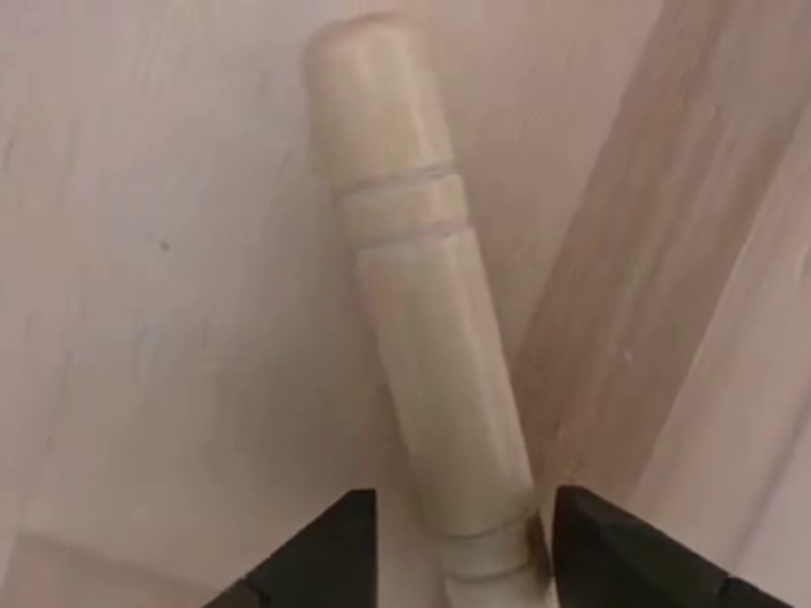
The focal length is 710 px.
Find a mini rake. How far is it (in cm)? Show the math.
Location: (443, 436)
Edges: (397, 416), (511, 387)
Span in the image = sqrt((511 - 397)^2 + (416 - 387)^2) = 118 px
Real span ≈ 1.7 cm
Depth = focal length * real span / span in the image = 710 * 1.7 / 118 = 10.2 cm
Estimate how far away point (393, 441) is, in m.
0.114
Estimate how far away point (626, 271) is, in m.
0.112
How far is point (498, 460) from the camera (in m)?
0.100
